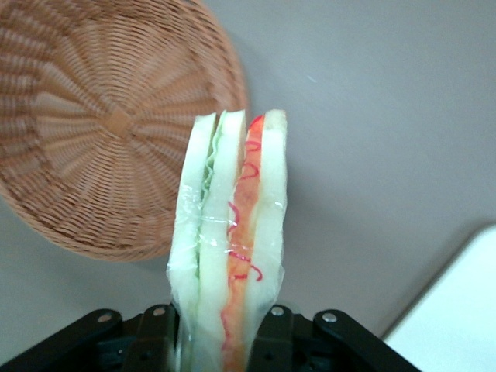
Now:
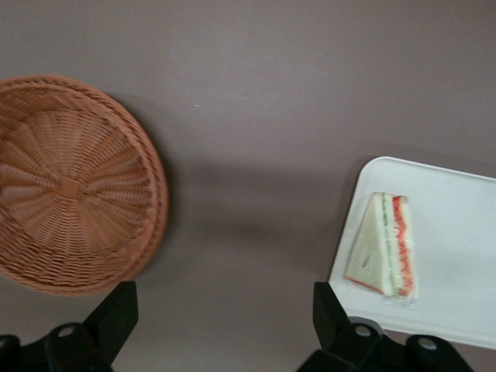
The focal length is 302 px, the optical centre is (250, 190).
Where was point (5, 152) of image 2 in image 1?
[57, 49]
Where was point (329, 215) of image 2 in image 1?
[413, 271]
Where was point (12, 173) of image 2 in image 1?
[56, 78]
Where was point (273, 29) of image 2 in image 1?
[451, 17]
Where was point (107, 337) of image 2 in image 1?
on the gripper
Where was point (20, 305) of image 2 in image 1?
[6, 235]
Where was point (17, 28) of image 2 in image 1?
out of view
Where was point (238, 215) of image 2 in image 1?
[303, 229]
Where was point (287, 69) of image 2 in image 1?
[443, 75]
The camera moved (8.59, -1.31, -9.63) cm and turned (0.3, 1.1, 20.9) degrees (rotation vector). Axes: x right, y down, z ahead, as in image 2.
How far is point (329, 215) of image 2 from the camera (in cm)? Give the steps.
Match in image 1: (413, 271)
Lens distortion: small
Corrected for the turn = (413, 271) rotated by (-0.3, -1.1, -20.9) degrees = (424, 210)
Parallax in x = 424 - 329 = 95 px
Pixels from centre = 424 - 250 = 174 px
Depth = (focal length · move right - pixels from centre · move ahead) / parallax = (302 · 8.59 - 174 · (-9.63)) / 95 = (2594.18 - (-1675.62)) / 95 = 4269.8 / 95 = 44.9 cm
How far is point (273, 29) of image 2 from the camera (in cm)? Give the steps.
Match in image 1: (451, 17)
Lens distortion: small
Corrected for the turn = (451, 17) rotated by (-0.3, -1.1, -20.9) degrees = (369, -38)
Parallax in x = 369 - 273 = 96 px
Pixels from centre = 369 - 250 = 119 px
Depth = (focal length · move right - pixels from centre · move ahead) / parallax = (302 · 8.59 - 119 · (-9.63)) / 96 = (2594.18 - (-1145.97)) / 96 = 3740.15 / 96 = 39.0 cm
